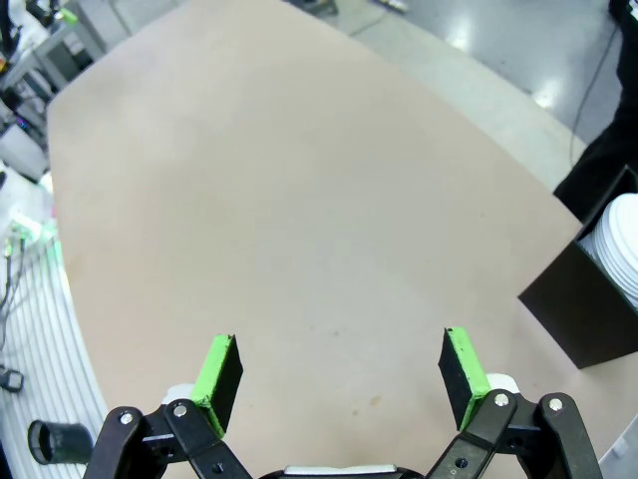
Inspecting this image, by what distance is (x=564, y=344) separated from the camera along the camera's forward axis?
0.30 m

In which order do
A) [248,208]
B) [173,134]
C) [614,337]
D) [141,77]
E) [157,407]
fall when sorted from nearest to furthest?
[614,337] < [157,407] < [248,208] < [173,134] < [141,77]

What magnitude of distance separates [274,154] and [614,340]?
0.45 meters

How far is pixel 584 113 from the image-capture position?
4.676 feet

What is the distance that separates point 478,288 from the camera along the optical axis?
0.35 meters

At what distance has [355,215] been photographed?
41.6 centimetres

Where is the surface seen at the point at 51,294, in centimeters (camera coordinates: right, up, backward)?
(-58.4, -10.3, -63.5)

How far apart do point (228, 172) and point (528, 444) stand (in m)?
0.47

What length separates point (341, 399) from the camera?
33.6cm

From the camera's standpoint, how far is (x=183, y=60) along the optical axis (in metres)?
0.63

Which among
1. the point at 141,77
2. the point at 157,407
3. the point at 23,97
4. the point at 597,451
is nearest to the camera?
the point at 597,451

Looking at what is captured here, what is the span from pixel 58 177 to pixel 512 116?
1.80m

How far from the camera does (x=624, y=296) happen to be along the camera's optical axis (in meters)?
0.19

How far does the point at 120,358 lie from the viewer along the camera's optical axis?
1.300ft

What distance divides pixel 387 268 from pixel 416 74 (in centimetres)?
171.0

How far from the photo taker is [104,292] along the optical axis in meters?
0.44

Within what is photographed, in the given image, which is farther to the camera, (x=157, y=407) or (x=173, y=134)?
(x=173, y=134)

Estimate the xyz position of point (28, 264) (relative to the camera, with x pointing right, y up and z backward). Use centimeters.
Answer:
(-71.2, -4.3, -68.5)

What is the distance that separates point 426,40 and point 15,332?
230.2 cm

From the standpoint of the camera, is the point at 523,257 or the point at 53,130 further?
the point at 53,130

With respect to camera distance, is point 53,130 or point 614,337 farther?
point 53,130

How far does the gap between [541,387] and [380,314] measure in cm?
18.9

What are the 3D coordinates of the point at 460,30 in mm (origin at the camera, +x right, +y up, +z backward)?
(855, 1314, -1807)
